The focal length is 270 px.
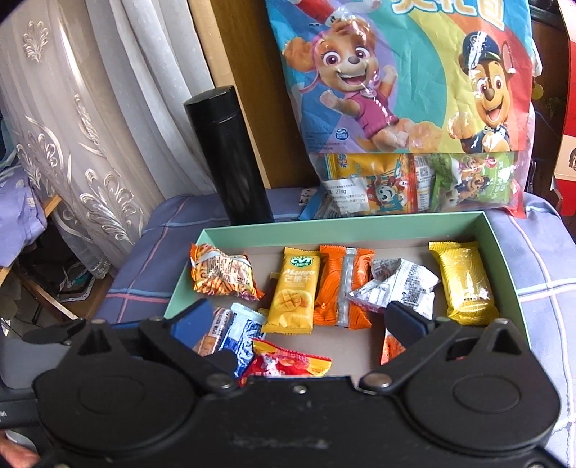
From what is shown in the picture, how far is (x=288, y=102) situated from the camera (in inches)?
14.80

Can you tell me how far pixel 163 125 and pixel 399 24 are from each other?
0.393m

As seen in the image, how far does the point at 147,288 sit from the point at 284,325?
26.3 centimetres

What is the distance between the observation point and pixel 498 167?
0.907 feet

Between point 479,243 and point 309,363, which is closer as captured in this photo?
point 309,363

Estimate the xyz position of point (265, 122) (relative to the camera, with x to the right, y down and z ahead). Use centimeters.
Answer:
(-5.3, -19.1, 41.3)

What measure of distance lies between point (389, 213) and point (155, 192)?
505mm

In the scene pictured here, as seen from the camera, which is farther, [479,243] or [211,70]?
[211,70]

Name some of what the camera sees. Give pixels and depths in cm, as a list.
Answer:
- yellow mango pack (293,291): 29.5 cm
- green box (500,261): 22.5 cm
- orange pack (342,284): 28.8 cm
- large cartoon snack bag (407,108): 26.6 cm
- black flask (230,158): 30.8 cm
- blue pack (242,332): 26.9 cm

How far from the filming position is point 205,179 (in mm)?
506

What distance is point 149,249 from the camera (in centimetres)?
45.6

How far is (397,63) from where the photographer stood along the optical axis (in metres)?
0.245

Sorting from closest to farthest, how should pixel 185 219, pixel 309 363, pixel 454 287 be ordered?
1. pixel 309 363
2. pixel 454 287
3. pixel 185 219

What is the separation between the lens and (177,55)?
11.94 inches

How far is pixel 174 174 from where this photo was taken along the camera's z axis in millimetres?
519

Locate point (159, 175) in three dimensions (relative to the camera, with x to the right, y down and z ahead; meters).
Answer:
(-0.302, -0.135, 0.520)

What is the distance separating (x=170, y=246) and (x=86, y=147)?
284 millimetres

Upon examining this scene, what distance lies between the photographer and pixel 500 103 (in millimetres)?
238
